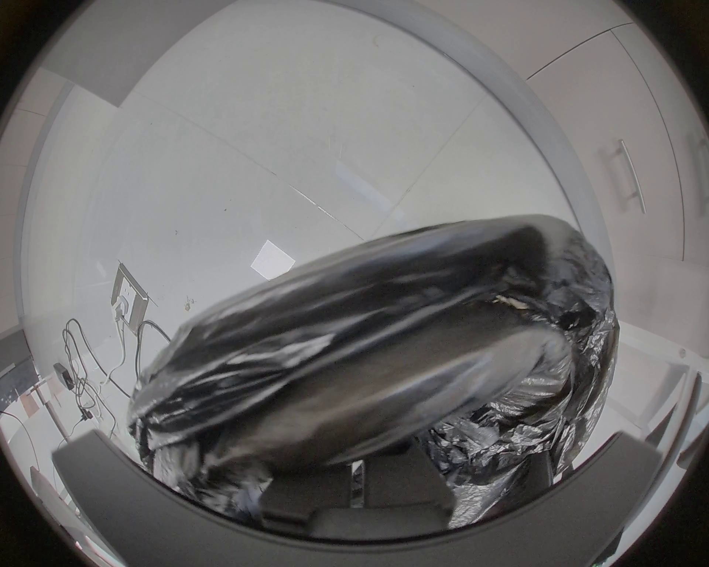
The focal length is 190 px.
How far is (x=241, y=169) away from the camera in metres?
0.242

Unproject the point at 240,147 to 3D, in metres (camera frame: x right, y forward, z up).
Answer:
(-0.179, 0.234, 0.215)

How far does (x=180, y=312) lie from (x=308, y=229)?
0.899 feet

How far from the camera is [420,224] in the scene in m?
0.282

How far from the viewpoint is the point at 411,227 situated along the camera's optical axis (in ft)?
0.938

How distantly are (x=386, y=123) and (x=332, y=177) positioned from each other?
0.435ft

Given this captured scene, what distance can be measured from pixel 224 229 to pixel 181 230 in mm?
89

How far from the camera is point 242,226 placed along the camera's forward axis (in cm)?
25.7

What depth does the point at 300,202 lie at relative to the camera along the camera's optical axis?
261 mm

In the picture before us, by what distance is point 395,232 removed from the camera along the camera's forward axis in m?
0.281

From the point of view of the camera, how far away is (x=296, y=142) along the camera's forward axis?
0.799ft

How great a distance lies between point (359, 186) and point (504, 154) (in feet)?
1.047

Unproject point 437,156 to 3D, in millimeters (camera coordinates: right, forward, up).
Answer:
(139, 266, 211)

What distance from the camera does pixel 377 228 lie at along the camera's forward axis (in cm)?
27.8

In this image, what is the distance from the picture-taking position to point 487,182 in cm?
28.1

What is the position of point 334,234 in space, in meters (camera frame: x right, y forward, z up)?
(-0.028, 0.273, 0.071)

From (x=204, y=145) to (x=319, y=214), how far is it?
0.798 ft

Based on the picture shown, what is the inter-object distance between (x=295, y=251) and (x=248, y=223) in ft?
0.282
